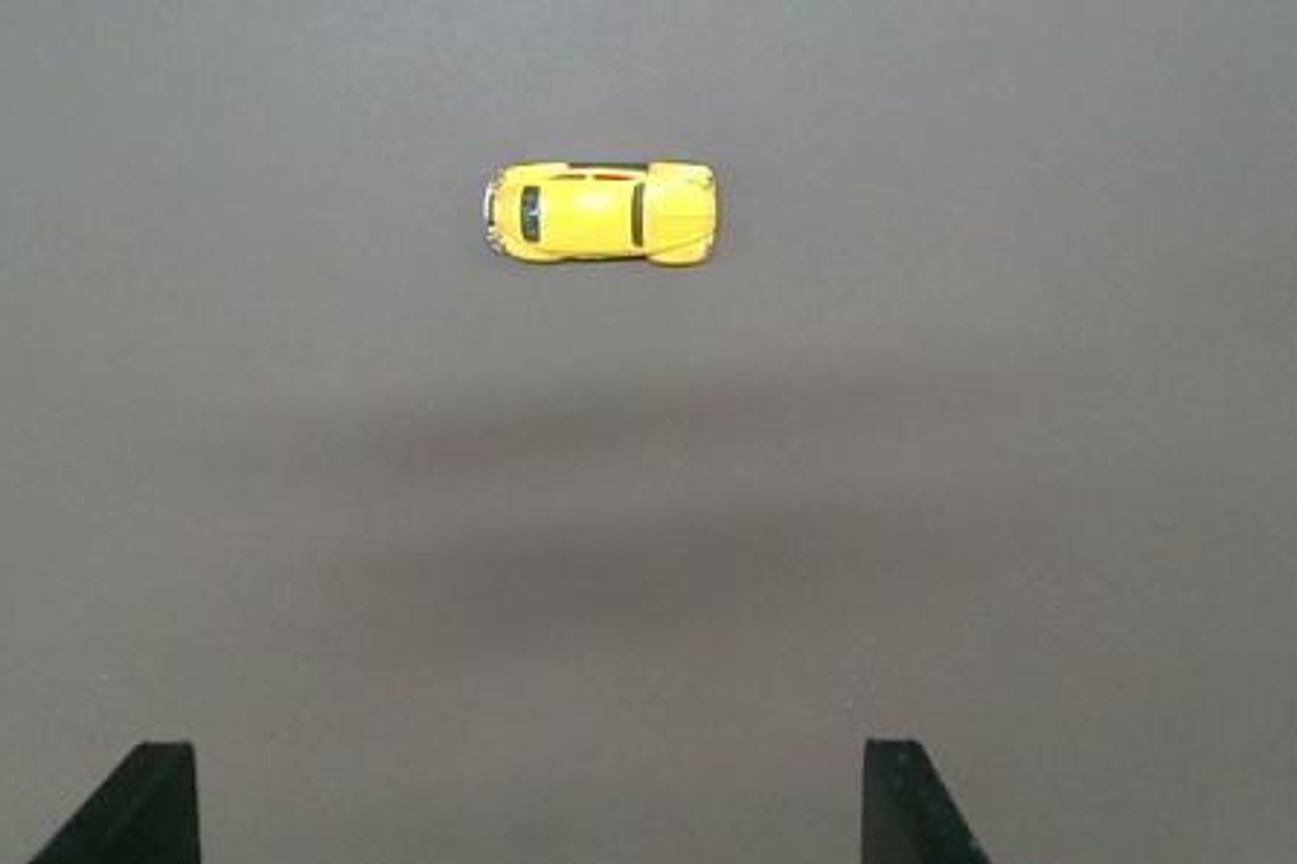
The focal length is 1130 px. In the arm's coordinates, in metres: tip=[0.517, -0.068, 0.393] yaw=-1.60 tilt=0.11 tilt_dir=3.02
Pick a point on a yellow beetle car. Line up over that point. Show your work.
Yellow beetle car: pixel (597, 216)
Going straight down, the gripper lands at: (592, 303)
Gap right in the picture ≈ 0.005 m
Gap up in the picture ≈ 0.045 m
Picture right, in the arm's axes = (cos(yaw), sin(yaw)) = (cos(-1.60), sin(-1.60)) = (-0.029, -1.000)
Picture up, in the arm's axes = (-sin(yaw), cos(yaw)) = (1.000, -0.029)
Move = gap right · picture right + gap up · picture up = 0.005 · (-0.029, -1.000) + 0.045 · (1.000, -0.029) = (0.045, -0.006) m
New position = tip + move = (0.517, -0.068) + (0.045, -0.006) = (0.562, -0.074) m
Distance to move = √(0.045² + (-0.006)²) = 0.045 m
Lined up before moving (within 0.02 m)? 0.045 ≥ 0.02, so no
